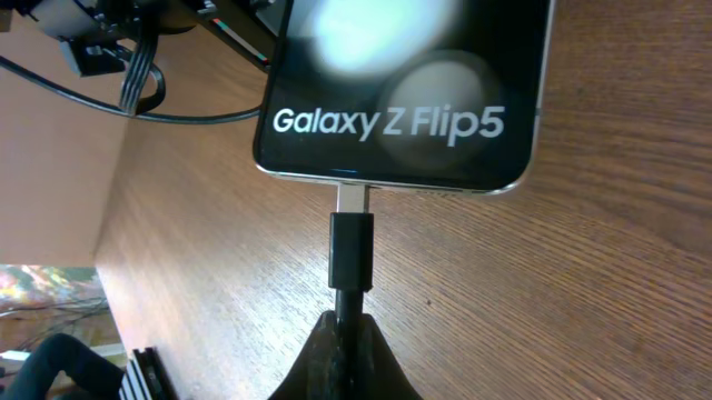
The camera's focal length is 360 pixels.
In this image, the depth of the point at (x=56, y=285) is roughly 1.81 meters.
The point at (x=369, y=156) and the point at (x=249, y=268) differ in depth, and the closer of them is the point at (x=369, y=156).
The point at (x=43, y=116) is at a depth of 0.56 meters.
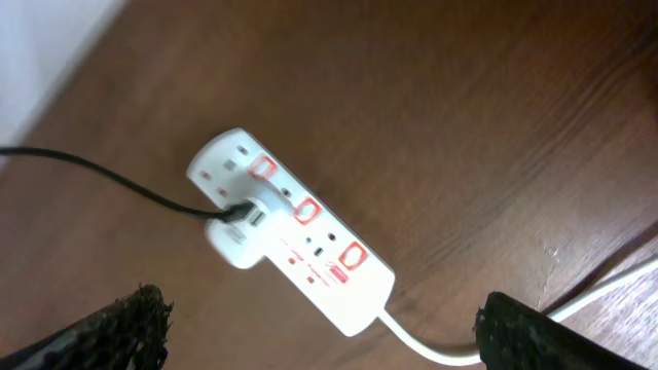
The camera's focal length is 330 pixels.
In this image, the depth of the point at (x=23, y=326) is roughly 0.36 meters.
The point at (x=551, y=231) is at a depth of 0.28 meters.
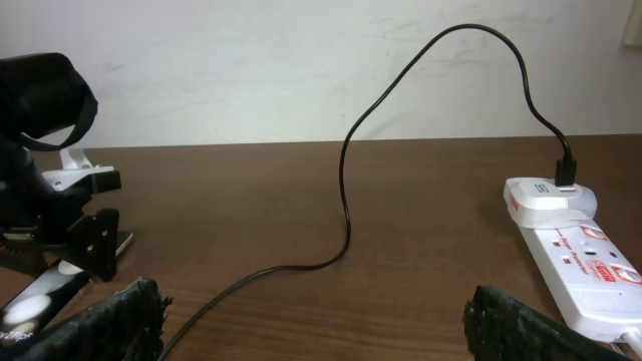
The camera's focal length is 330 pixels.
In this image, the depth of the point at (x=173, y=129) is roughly 0.69 meters.
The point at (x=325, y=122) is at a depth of 0.62 meters.
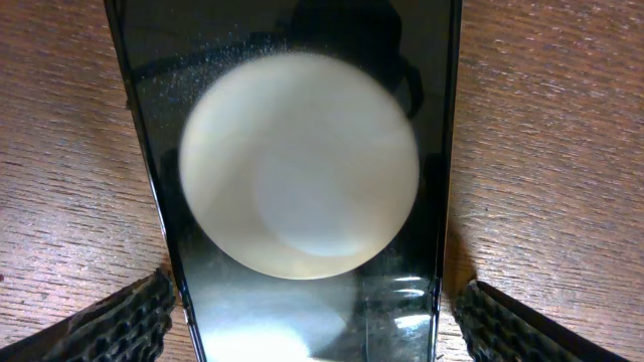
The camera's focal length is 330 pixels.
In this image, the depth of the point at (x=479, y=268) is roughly 0.10 meters.
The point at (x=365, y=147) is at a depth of 0.08 meters.
